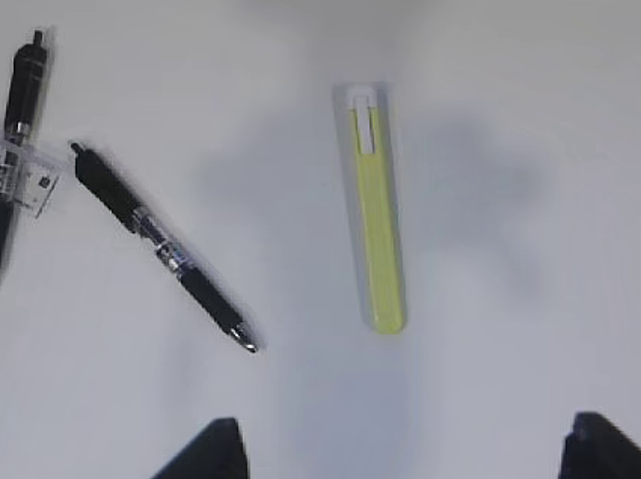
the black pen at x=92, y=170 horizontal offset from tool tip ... Left 15.5 cm
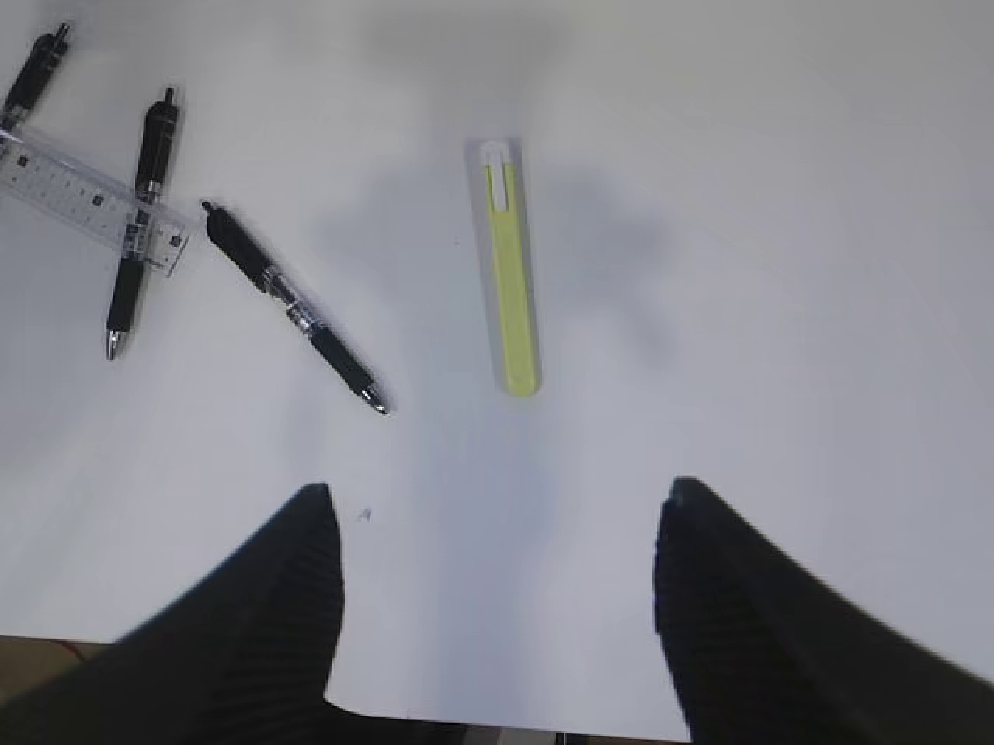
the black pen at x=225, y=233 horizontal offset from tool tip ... Left 13.3 cm
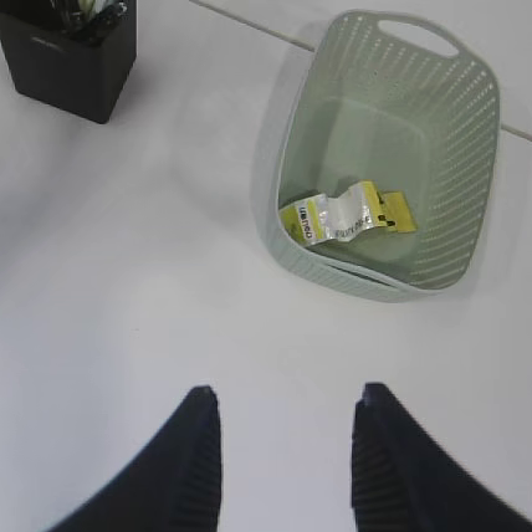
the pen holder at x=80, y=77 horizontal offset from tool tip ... Left 13.9 cm
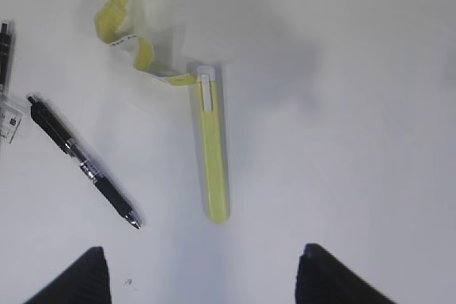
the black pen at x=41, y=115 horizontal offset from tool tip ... Left 13.2 cm
